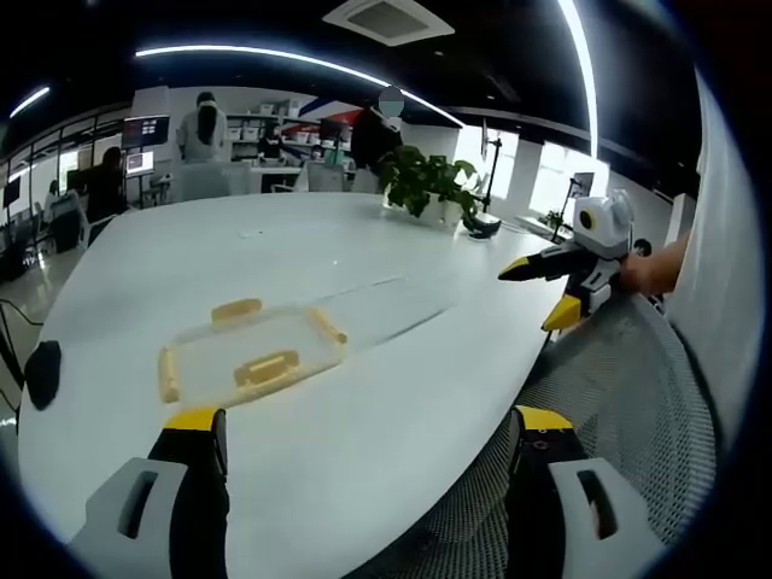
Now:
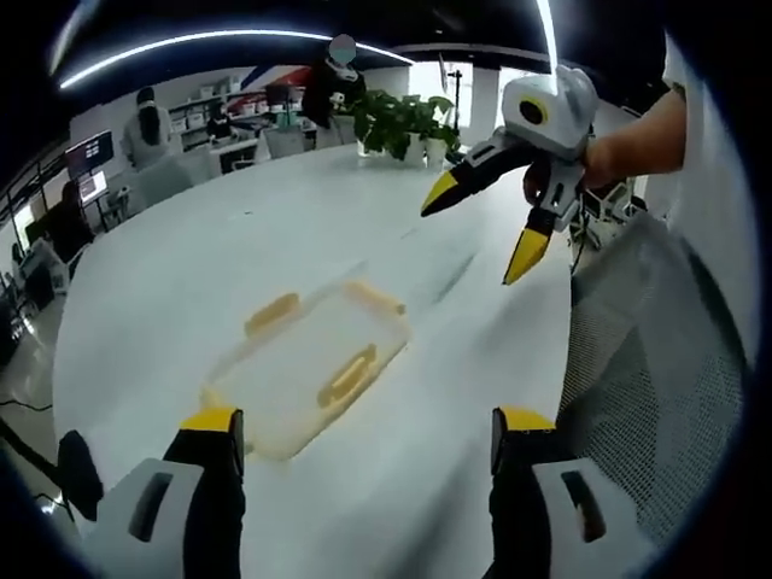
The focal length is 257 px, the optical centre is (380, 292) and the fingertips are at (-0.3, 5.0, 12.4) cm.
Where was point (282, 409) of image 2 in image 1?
[213, 380]
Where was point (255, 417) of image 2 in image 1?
[188, 376]
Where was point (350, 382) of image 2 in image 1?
[266, 373]
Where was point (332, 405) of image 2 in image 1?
[247, 387]
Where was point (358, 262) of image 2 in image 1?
[328, 295]
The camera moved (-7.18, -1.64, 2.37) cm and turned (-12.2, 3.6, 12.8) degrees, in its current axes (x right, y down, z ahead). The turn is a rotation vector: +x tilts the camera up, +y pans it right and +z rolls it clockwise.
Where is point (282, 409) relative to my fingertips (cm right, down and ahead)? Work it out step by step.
Match in image 1: (213, 380)
Lens distortion: too large to triangulate
Depth by eye ~ 17.1 cm
Right of the camera ~ -7.5 cm
Down from the camera ~ 8.9 cm
Offset = (right, down, depth) - fingertips = (-7.5, 8.9, 17.1) - (-0.3, 5.0, 12.4) = (-7.2, 3.9, 4.7) cm
Between the fingers? no
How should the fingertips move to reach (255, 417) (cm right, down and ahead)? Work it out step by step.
Match in image 1: (188, 376)
Lens distortion: too large to triangulate
Depth by eye ~ 16.2 cm
Right of the camera ~ -9.6 cm
Down from the camera ~ 9.6 cm
Offset = (right, down, depth) - fingertips = (-9.6, 9.6, 16.2) - (-0.3, 5.0, 12.4) = (-9.3, 4.6, 3.8) cm
Between the fingers? no
